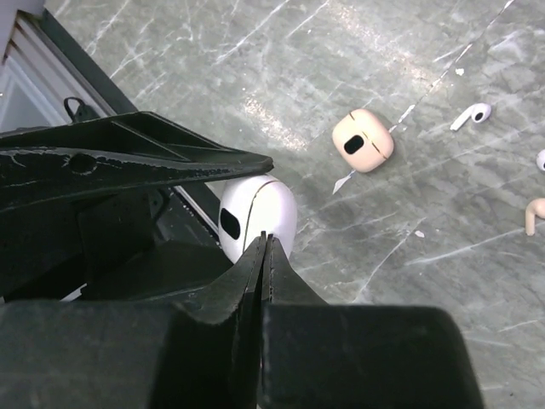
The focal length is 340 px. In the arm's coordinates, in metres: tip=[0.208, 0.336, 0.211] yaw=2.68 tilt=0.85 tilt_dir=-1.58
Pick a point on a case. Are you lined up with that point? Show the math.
Case: pixel (255, 212)
Where the gripper would land if lowered straight down: (368, 197)
Offset right in the picture ≈ -0.007 m
Offset up in the picture ≈ 0.013 m (as if seen from straight overhead; perspective puts the point's pixel below the landing spot)
Picture right, in the arm's axes = (cos(yaw), sin(yaw)) = (cos(2.68), sin(2.68)) = (-0.895, 0.445)
Picture up, in the arm's axes = (-sin(yaw), cos(yaw)) = (-0.445, -0.895)
Move = offset right × picture right + offset up × picture up = -0.007 × (-0.895, 0.445) + 0.013 × (-0.445, -0.895) = (0.000, -0.015) m
Goal = tip + move = (0.208, 0.336) + (0.000, -0.015) = (0.208, 0.321) m
Length of the move = √(0.000² + (-0.015)²) = 0.015 m
Lined up (within 0.02 m)? 0.015 < 0.02, so yes
